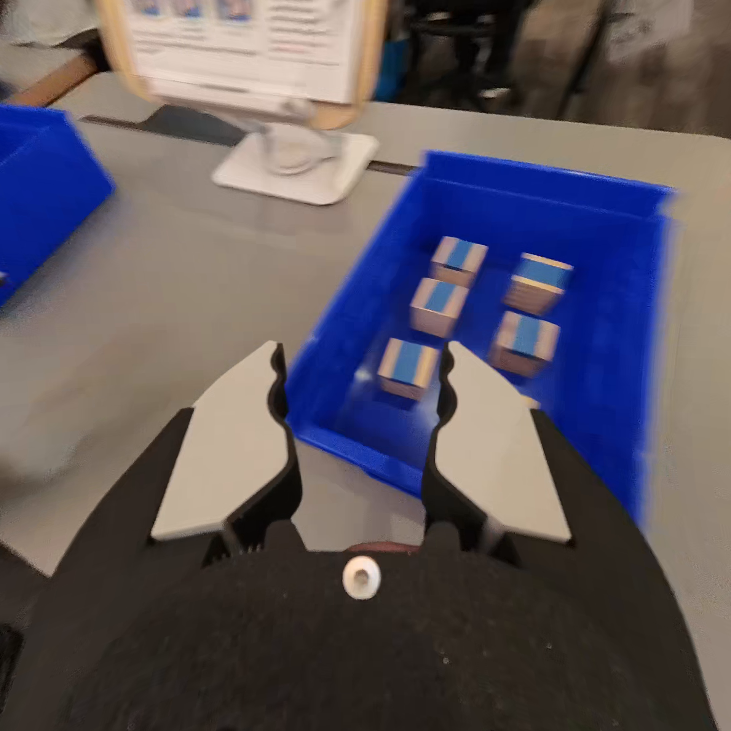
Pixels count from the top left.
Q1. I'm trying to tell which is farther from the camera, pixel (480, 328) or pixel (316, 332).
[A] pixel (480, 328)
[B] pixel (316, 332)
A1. A

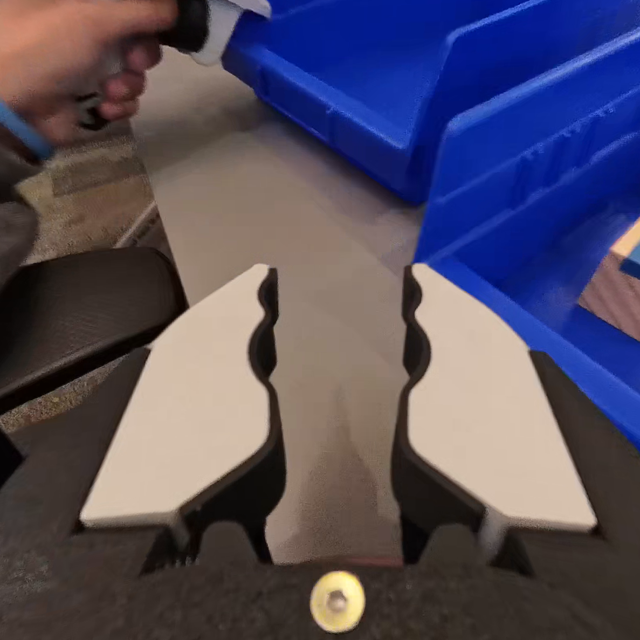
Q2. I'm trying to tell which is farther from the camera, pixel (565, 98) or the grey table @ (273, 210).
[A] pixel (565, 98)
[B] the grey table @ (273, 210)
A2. B

